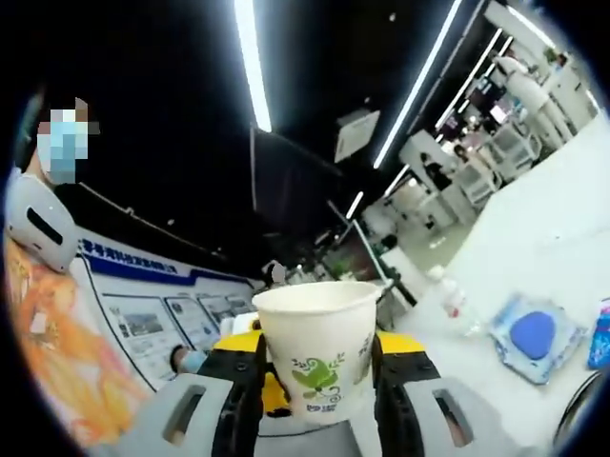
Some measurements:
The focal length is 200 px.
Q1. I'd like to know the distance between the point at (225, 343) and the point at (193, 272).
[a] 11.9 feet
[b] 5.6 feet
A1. a

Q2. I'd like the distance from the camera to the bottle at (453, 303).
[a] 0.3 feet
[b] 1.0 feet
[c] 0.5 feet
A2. b

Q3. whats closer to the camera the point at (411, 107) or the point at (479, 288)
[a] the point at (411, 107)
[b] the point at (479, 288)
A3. b

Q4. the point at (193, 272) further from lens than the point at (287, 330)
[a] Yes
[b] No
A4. a

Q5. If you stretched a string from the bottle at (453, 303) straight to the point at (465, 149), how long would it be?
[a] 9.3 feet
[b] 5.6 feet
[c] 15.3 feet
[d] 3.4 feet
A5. a

